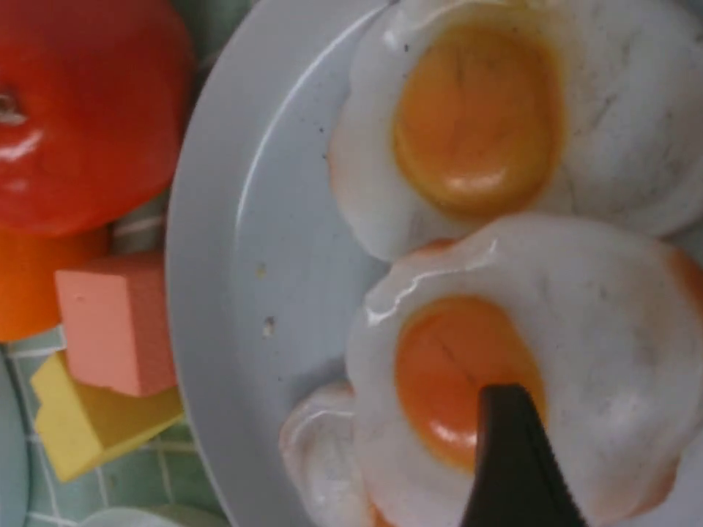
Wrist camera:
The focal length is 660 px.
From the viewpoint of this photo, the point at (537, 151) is 131 mm away.
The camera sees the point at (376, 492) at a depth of 160 mm.
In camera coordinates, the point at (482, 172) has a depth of 139 mm.
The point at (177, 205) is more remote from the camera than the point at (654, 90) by 67 mm.
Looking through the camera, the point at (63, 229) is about 181 mm away.
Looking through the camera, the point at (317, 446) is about 189 mm away.
